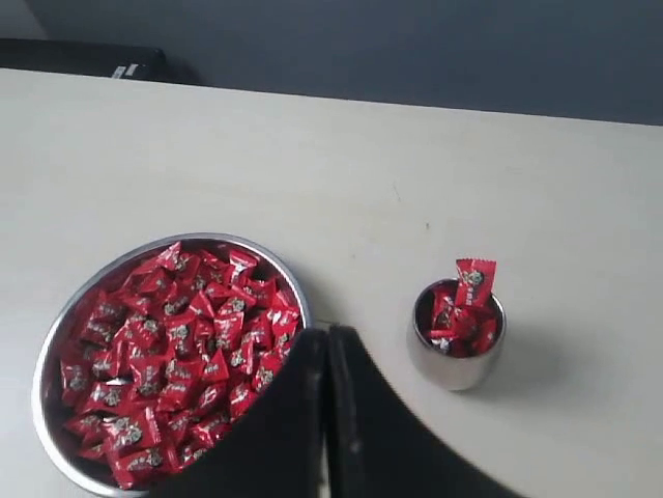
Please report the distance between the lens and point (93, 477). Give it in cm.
38.1 cm

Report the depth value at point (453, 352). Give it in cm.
37.6 cm

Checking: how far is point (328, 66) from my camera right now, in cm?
99.7 cm

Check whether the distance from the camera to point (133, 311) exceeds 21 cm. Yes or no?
yes

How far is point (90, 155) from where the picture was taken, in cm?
63.5 cm

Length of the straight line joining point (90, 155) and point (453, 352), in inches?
19.6 in

